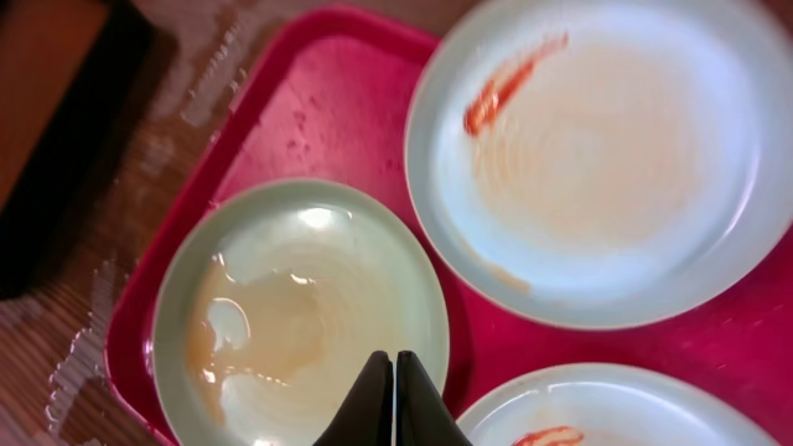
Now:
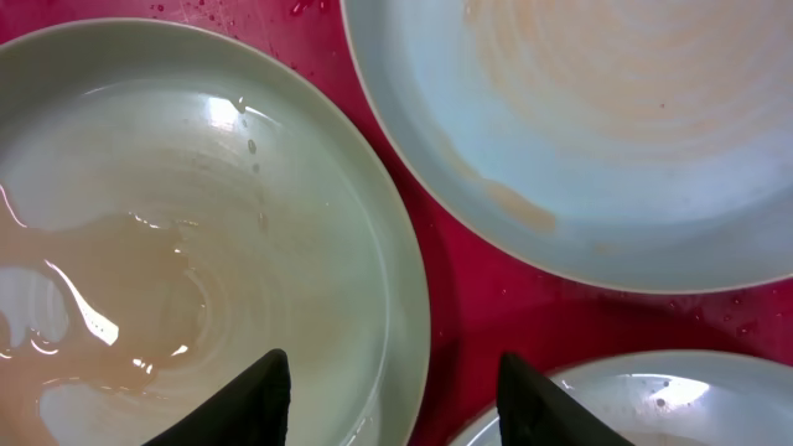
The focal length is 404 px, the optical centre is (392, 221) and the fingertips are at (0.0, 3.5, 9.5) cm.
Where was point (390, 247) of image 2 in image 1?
[428, 297]
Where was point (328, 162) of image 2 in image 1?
[397, 251]
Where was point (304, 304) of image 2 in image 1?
[379, 330]
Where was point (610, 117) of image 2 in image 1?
[559, 226]
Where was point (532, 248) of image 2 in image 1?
[512, 302]
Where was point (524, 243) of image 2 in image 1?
[507, 299]
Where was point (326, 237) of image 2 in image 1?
[394, 292]
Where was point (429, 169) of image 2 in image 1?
[451, 255]
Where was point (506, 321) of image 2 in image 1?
[500, 349]
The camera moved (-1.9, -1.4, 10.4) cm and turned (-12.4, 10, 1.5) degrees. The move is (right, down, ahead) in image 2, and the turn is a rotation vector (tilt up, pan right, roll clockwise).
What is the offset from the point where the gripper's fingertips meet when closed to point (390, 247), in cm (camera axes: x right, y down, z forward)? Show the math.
In image 1: (428, 297)
Lens distortion: small, but the point shifts too little to triangulate reliably
Depth ≈ 13.7 cm
Right of the camera = (x - centre x) * depth / focal length = (390 - 392) * 13.7 / 404 = -0.1 cm
Down from the camera = (y - centre y) * depth / focal length = (247 - 221) * 13.7 / 404 = 0.9 cm
Offset = (right, down, depth) - fingertips = (-0.1, 0.9, 13.7) - (0.0, 3.5, 9.5) = (-0.1, -2.6, 4.2) cm
Between the fingers? no
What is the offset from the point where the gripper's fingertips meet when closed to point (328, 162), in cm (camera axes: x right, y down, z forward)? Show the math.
In image 1: (397, 251)
Lens distortion: small
Without the rotation = (397, 251) rotated by (12.4, -10, -1.5) degrees = (325, 164)
Parallax in x = 325 - 328 = -3 px, too small to triangulate
Depth ≈ 13.7 cm
Right of the camera = (x - centre x) * depth / focal length = (328 - 392) * 13.7 / 404 = -2.2 cm
Down from the camera = (y - centre y) * depth / focal length = (162 - 221) * 13.7 / 404 = -2.0 cm
Offset = (right, down, depth) - fingertips = (-2.2, -2.0, 13.7) - (0.0, 3.5, 9.5) = (-2.2, -5.5, 4.2) cm
Between the fingers? no
